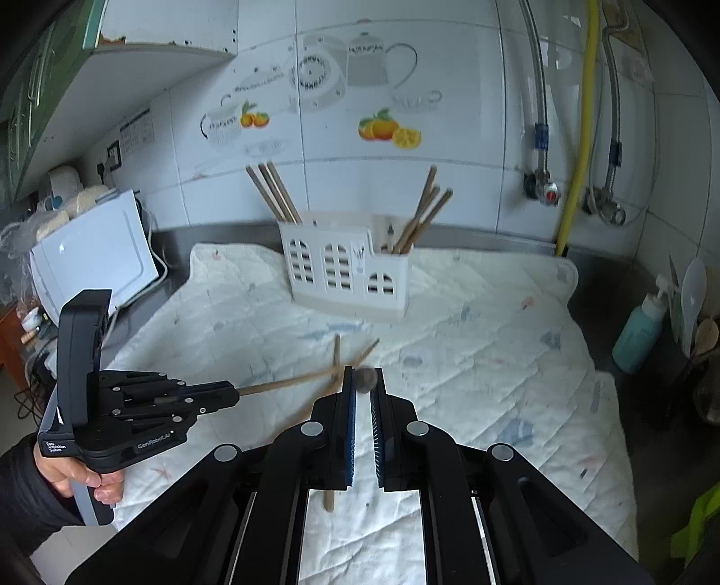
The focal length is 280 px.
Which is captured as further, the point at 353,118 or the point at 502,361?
the point at 353,118

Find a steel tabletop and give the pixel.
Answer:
(599,311)

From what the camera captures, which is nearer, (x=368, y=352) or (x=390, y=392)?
(x=390, y=392)

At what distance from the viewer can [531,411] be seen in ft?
0.830

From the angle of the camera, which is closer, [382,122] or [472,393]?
[472,393]

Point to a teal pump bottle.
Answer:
[639,333]

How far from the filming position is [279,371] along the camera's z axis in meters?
0.334

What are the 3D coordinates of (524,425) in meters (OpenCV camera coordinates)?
(0.178, 0.128, 0.241)

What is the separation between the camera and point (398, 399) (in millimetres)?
99

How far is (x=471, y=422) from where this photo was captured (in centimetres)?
25.7

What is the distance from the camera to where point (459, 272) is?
43.0cm

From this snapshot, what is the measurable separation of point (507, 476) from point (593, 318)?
1.715ft

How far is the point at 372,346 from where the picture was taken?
366 mm

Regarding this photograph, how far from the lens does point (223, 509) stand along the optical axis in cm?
4.7

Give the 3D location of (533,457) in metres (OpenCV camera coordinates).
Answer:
(0.174, 0.152, 0.207)

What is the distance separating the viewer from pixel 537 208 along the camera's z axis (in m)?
0.368

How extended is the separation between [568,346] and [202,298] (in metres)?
0.649

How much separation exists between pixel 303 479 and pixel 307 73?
508mm

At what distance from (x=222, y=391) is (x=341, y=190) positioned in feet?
1.204
